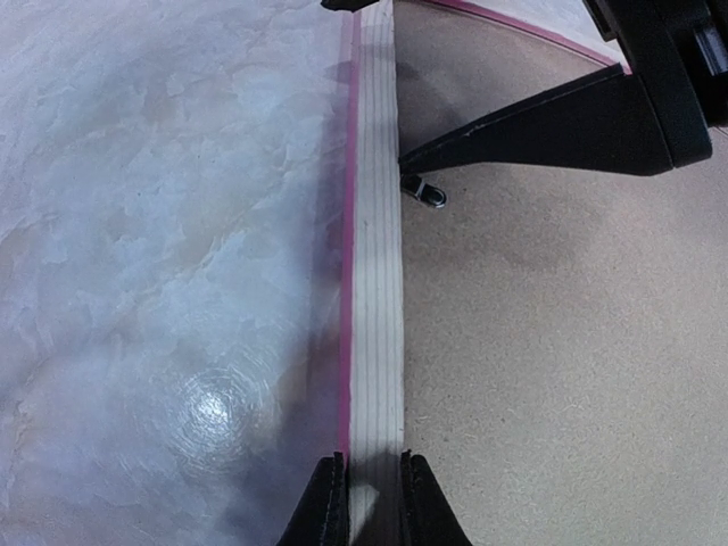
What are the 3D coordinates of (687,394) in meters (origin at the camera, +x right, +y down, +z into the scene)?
(0.144, 0.054, 0.133)

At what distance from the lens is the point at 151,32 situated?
14.3 centimetres

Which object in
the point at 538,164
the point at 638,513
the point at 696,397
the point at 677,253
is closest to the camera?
the point at 538,164

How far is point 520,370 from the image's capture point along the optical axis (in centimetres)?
12.3

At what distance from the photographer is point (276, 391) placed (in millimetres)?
112

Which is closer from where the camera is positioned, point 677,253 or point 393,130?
point 393,130

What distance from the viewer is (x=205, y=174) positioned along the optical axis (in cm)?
12.7

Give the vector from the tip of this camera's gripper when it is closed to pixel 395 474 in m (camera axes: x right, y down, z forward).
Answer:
(0.007, 0.002, 0.003)

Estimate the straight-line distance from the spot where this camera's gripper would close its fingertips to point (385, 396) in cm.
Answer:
2.1

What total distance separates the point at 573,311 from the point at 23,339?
0.191m

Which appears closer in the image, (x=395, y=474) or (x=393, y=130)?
(x=395, y=474)

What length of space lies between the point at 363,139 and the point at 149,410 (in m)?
0.109

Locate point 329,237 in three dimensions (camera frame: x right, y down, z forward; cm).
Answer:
(-1.2, -1.2, 13.0)

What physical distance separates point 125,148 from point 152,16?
0.268ft

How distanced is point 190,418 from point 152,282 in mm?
43

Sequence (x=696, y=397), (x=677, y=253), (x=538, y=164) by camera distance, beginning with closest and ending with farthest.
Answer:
(x=538, y=164)
(x=696, y=397)
(x=677, y=253)

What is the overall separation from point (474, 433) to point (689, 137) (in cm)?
9.9

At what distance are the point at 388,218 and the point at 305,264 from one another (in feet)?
0.097

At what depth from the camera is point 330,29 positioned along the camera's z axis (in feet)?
0.534

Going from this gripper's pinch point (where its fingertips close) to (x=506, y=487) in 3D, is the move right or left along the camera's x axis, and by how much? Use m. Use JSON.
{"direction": "right", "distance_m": 0.044}

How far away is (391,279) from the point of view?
116 mm

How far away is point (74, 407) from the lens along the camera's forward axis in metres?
0.095

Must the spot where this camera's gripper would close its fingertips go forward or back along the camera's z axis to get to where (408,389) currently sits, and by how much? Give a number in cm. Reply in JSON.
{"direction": "forward", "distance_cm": 2.0}

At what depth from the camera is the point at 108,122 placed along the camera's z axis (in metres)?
0.125

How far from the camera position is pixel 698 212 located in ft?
0.559

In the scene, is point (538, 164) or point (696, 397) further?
point (696, 397)

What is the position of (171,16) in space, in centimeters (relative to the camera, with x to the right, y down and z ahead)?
(-9.2, -12.2, 14.8)
